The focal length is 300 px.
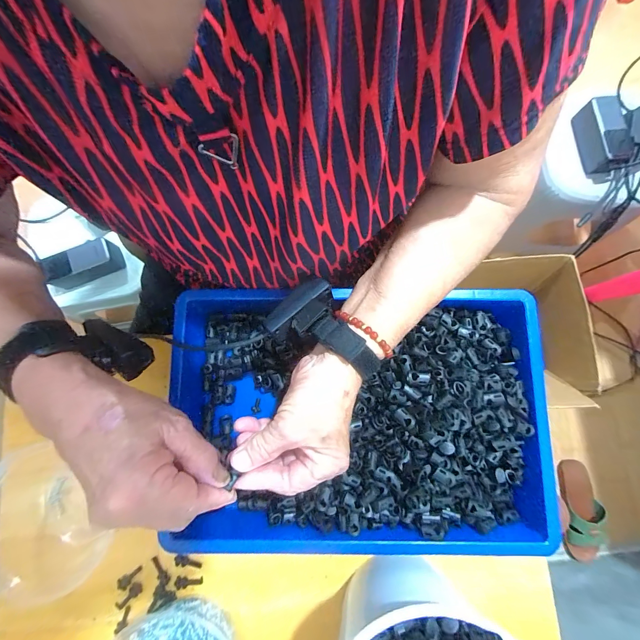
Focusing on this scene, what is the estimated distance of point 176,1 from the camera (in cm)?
12.7

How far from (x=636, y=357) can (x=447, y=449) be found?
93.8 centimetres

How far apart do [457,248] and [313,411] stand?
0.575 ft

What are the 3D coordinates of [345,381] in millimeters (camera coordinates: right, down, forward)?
(20, 49, 243)

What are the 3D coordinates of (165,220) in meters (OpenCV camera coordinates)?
(-0.116, -0.075, 0.229)

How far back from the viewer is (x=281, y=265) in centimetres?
28.2

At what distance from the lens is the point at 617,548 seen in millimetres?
774

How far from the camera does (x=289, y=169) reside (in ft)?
0.62

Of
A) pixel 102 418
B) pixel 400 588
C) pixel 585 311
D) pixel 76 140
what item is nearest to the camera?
pixel 76 140

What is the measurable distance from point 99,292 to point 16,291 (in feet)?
1.41

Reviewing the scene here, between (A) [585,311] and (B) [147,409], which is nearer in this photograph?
(B) [147,409]

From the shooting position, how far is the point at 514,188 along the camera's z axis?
234mm

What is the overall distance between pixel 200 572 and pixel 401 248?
398 mm

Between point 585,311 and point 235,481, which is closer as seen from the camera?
point 235,481

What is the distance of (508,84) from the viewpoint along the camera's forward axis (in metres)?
0.17

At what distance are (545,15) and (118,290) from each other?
714 millimetres

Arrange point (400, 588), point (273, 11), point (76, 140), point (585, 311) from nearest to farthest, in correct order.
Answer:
point (273, 11), point (76, 140), point (400, 588), point (585, 311)

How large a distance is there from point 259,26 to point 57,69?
10.0 cm

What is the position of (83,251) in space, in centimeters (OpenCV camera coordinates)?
(-44.9, -12.9, 57.7)

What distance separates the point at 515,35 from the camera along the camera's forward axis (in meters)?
0.15

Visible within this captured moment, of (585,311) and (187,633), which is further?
(585,311)

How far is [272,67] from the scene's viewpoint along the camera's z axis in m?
0.14

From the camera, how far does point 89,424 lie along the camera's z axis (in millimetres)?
200
